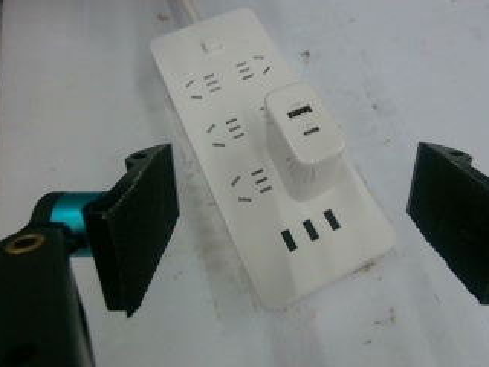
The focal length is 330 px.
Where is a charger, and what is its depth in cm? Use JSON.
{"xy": [303, 141], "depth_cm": 16.0}
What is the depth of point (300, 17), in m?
0.302
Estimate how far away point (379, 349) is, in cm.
19.1
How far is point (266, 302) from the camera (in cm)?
17.6
